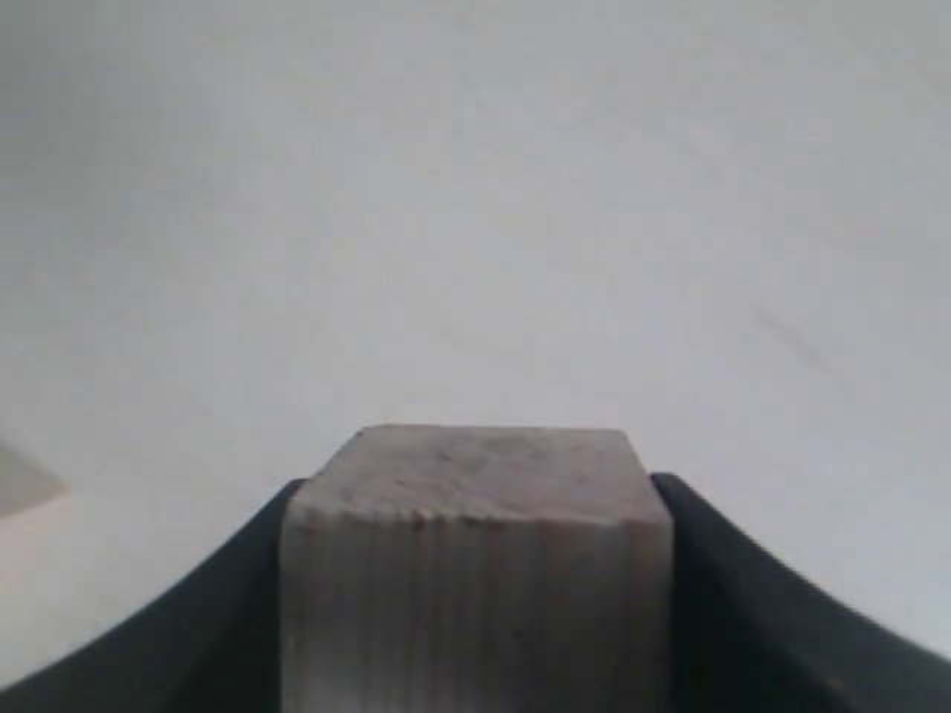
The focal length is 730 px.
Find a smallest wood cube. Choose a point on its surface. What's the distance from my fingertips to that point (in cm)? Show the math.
Where the fingertips would meet: at (482, 533), depth ~ 12.0 cm
Smallest wood cube: at (480, 571), depth ~ 8.4 cm
Ahead = object depth - fingertip depth = 8.4 - 12.0 = -3.6 cm
Right of the fingertips ~ -0.1 cm
Down from the fingertips ~ -0.6 cm
Distance = sqrt(ahead**2 + right**2 + down**2) = sqrt((-3.6)**2 + (-0.1)**2 + (-0.6)**2) = 3.7 cm
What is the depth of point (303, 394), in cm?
25.2
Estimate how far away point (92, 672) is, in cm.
6.6
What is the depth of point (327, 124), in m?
0.25
